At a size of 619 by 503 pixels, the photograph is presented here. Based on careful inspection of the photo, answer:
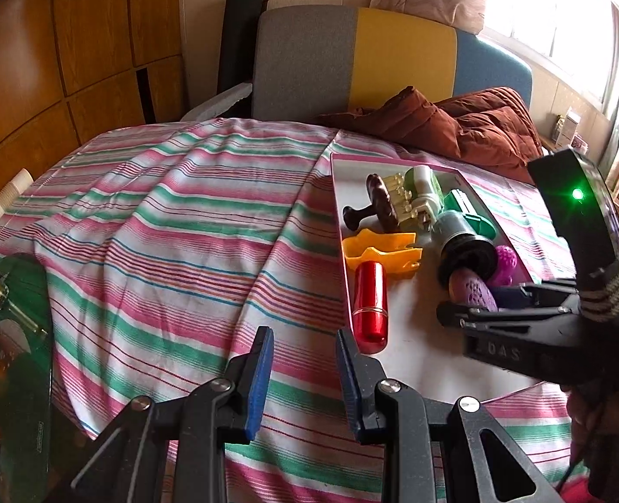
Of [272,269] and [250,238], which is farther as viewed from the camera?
[250,238]

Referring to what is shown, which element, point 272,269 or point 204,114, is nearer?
point 272,269

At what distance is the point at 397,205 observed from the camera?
22.2cm

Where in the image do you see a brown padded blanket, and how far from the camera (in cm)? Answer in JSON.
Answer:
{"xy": [478, 129], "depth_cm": 42.0}

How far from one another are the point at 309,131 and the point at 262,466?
474 mm

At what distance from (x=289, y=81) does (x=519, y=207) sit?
2.832ft

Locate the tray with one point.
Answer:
(342, 221)

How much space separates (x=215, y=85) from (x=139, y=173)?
1.054m

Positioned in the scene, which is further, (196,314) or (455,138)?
(455,138)

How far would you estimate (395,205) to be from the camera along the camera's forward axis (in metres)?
0.222

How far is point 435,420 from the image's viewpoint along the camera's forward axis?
61 millimetres

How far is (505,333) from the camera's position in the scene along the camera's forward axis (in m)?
0.099

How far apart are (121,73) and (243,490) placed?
4.032 ft

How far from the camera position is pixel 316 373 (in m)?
0.166

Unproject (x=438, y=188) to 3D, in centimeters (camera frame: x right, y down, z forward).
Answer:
(14.0, -7.0, 26.3)

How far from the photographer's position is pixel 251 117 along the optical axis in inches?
37.90

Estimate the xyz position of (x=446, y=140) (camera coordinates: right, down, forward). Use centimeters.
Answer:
(23.9, -19.7, 39.7)

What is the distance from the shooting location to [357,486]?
4.38 inches

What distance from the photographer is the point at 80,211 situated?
29.1cm
